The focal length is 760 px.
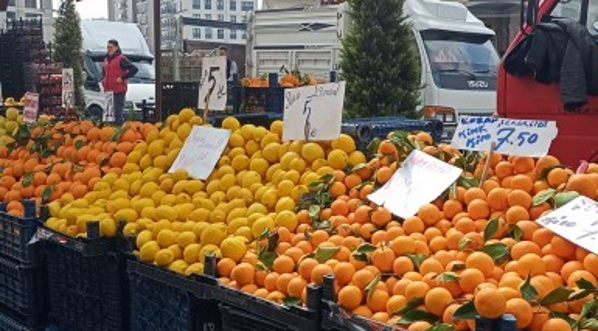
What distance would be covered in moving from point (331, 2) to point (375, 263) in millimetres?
15067

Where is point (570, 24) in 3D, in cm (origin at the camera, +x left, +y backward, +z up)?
(-170, -471, 88)

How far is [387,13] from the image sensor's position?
515 inches

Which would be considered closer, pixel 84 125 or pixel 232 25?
pixel 84 125

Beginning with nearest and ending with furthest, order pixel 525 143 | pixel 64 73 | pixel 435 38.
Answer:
pixel 525 143 → pixel 64 73 → pixel 435 38

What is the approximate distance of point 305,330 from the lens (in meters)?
2.63

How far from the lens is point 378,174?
3536mm

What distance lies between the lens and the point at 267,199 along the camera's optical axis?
3707 millimetres

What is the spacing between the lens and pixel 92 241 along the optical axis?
365cm

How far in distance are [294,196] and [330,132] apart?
434mm

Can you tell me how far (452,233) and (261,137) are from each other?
1.68 m

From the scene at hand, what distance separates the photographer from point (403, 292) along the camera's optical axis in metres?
2.58

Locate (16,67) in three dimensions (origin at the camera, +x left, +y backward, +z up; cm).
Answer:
(532, -1425, 184)

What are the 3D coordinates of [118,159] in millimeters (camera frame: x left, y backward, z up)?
(1124, -4731, 39)

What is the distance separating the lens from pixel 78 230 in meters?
3.84

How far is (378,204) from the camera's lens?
3301 millimetres

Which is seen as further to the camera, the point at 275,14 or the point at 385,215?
the point at 275,14

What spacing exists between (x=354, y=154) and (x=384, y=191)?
1.73 ft

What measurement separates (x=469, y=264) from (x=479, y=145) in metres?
0.87

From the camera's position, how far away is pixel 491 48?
11.9 meters

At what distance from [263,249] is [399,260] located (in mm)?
664

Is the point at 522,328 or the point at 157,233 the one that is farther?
the point at 157,233

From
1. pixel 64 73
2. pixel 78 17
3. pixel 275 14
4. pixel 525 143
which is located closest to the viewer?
pixel 525 143
